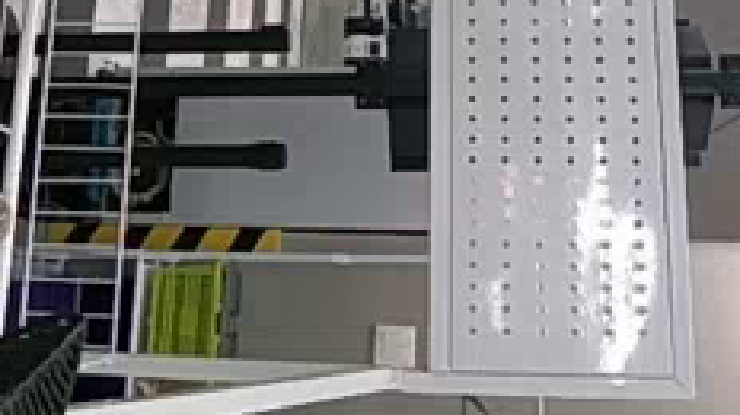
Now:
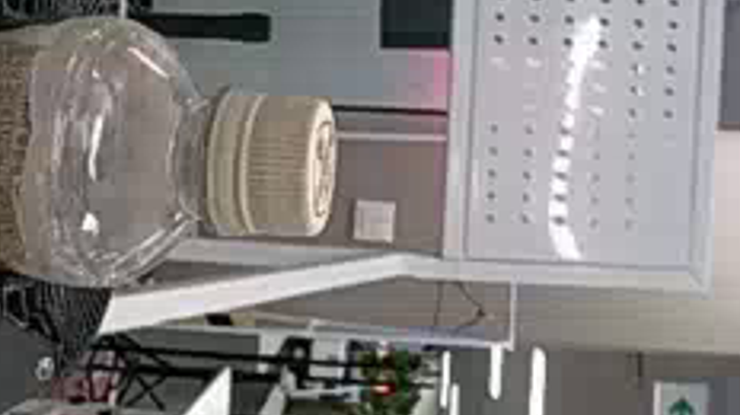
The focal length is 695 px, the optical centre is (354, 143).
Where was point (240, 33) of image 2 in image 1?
[257, 161]
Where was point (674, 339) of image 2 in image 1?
out of view
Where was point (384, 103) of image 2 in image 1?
[401, 225]
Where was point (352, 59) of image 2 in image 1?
[366, 183]
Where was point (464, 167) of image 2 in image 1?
[445, 282]
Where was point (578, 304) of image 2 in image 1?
out of view
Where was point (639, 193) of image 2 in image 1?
[617, 302]
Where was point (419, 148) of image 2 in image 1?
hidden
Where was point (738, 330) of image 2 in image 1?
out of view
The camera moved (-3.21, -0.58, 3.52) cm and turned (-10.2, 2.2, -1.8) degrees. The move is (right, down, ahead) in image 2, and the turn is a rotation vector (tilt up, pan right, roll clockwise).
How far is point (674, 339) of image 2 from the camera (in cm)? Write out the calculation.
Same point in image 1: out of view, so can't triangulate
Depth by eye ~ 204.8 cm
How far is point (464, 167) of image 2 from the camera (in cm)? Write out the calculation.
Same point in image 1: (445, 282)
Lens distortion: small
Corrected for the turn = (445, 282) rotated by (10.2, -2.2, 1.8) degrees = (414, 158)
Parallax in x = 414 - 464 = -50 px
Pixels from centre = 414 - 354 = 60 px
Depth = (focal length * move right - pixels from centre * move ahead) / parallax = (695 * (-3.21) - 60 * 3.52) / (-50) = (-2230.95 - 211.2) / (-50) = -2442.15 / (-50) = 48.8 cm
